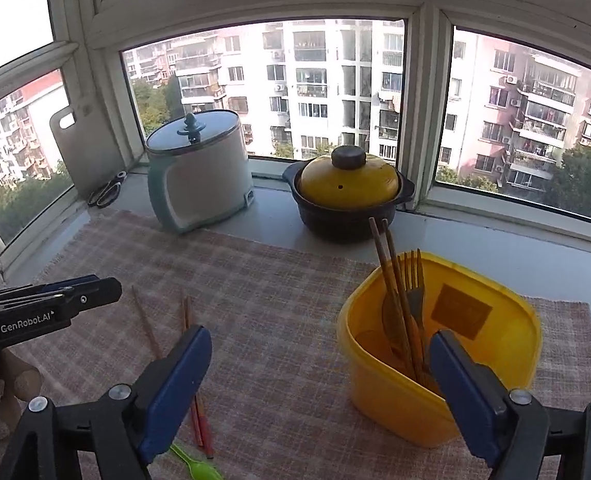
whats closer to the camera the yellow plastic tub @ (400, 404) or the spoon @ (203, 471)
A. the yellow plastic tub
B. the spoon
A. the yellow plastic tub
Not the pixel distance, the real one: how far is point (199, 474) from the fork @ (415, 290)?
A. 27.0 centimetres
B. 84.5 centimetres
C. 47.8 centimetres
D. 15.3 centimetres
A. 27.0 centimetres
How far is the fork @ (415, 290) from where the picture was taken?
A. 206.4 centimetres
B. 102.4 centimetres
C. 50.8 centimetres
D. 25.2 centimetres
D. 25.2 centimetres
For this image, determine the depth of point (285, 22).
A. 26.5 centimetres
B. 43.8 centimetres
B. 43.8 centimetres
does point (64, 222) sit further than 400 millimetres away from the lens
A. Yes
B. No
A. Yes
